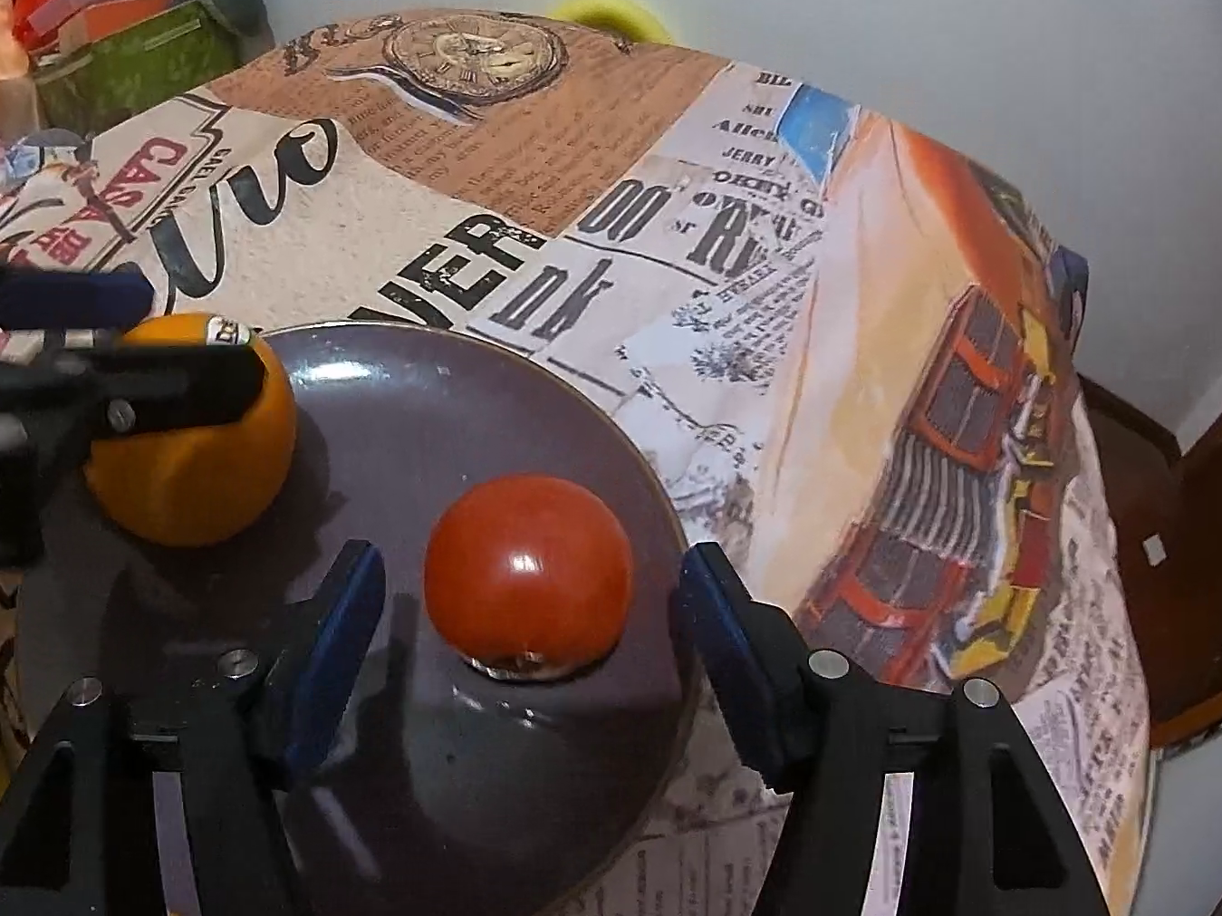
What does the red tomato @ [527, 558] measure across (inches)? I'd say 1.7 inches.
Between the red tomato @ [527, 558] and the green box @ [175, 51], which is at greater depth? Probably the green box.
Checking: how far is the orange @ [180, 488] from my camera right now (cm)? Roughly 11.7 centimeters from the viewpoint.
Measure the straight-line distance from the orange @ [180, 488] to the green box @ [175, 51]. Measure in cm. Around 146.0 centimeters, point to point.
